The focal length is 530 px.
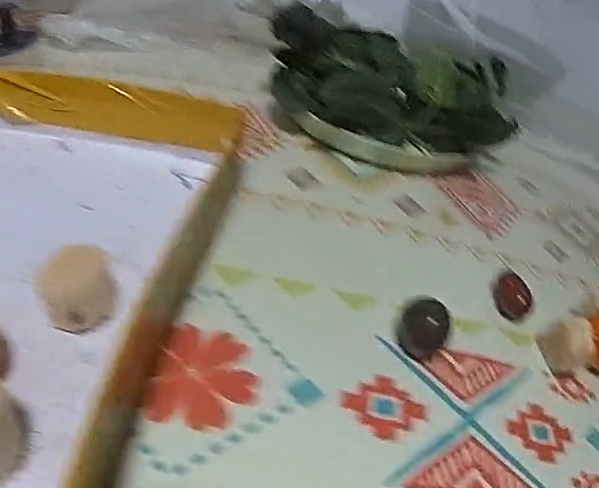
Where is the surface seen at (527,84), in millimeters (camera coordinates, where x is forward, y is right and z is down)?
(462, 208, -165)

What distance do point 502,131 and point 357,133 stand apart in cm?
11.2

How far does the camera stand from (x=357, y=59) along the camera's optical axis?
0.371m

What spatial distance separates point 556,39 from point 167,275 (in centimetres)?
50.7

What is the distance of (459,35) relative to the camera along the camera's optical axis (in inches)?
17.63

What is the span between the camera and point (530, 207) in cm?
38.5

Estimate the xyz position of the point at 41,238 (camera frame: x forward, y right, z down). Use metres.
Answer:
(0.246, -0.132, -0.010)

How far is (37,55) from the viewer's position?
432mm

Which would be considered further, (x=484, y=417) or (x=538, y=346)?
(x=538, y=346)

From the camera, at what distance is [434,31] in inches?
18.56

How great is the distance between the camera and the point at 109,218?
26.5 cm

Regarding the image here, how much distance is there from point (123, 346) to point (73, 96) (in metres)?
0.217

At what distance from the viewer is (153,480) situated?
0.548ft

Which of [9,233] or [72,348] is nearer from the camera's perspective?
[72,348]

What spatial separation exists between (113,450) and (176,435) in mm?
26

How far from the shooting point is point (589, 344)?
23.1cm

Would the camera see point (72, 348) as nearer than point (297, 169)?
Yes

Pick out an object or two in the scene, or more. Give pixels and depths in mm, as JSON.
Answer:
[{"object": "yellow-edged tray", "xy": [146, 322], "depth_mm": 182}]
